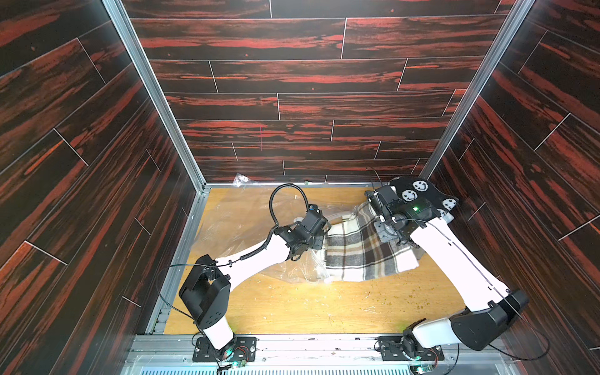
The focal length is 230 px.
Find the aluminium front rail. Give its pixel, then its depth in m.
(275, 355), 0.744 m
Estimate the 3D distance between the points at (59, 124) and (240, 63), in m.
0.528
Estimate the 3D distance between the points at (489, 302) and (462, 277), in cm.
5.4
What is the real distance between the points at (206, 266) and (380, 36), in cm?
83.9
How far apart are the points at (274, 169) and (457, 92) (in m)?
0.830
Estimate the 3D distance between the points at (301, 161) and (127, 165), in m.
0.697
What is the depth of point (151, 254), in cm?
86.8
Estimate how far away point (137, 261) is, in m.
0.795
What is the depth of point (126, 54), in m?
0.741
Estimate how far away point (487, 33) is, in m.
0.736
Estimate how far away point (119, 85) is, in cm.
70.6
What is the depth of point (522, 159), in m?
0.676
